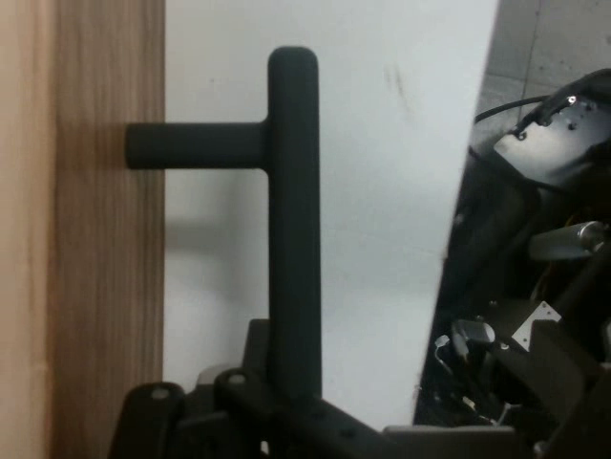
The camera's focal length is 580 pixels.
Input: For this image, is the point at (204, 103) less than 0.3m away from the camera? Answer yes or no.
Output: Yes
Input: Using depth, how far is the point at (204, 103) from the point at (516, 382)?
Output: Roughly 0.503m
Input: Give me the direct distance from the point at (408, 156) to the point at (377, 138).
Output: Roughly 0.015m
